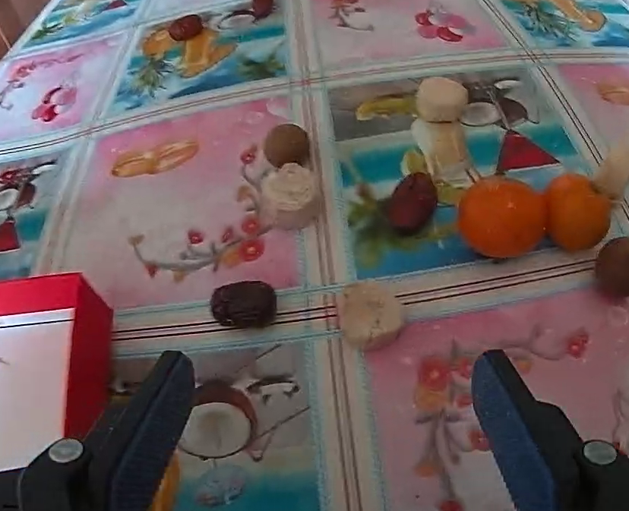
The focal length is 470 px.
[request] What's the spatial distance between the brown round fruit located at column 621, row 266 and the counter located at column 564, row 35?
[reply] 20.4 centimetres
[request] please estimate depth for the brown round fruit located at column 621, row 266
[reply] 15.1 centimetres
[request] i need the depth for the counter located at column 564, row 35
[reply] 26.6 centimetres
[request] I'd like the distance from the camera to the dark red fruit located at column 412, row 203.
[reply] 18.6 centimetres
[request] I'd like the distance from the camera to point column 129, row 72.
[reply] 30.8 centimetres
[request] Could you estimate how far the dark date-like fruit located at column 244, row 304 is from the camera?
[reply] 17.4 centimetres
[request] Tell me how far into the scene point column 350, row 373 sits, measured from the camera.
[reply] 16.5 centimetres
